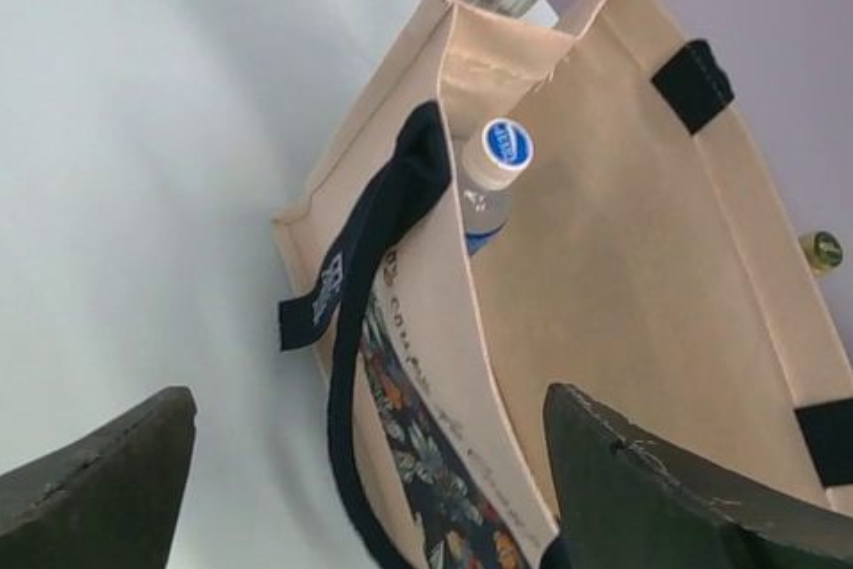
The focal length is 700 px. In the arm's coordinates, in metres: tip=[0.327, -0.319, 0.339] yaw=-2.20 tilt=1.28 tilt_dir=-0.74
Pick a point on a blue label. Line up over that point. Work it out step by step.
Blue label: pixel (505, 138)
Going straight down, the gripper lands at: (194, 527)
Offset right in the picture: about 0.117 m
Offset up in the picture: about 0.176 m
Picture right, in the arm's axes = (cos(yaw), sin(yaw)) = (cos(-2.20), sin(-2.20)) = (-0.589, -0.808)
Picture up, in the arm's axes = (-sin(yaw), cos(yaw)) = (0.808, -0.589)
Move = offset right * picture right + offset up * picture up = 0.117 * (-0.589, -0.808) + 0.176 * (0.808, -0.589) = (0.073, -0.198) m
Target = tip + move = (0.327, -0.319) + (0.073, -0.198) = (0.400, -0.517) m
Distance to move = sqrt(0.073^2 + (-0.198)^2) = 0.211 m
Lined up already (within 0.02 m)? 0.211 >= 0.02, so no
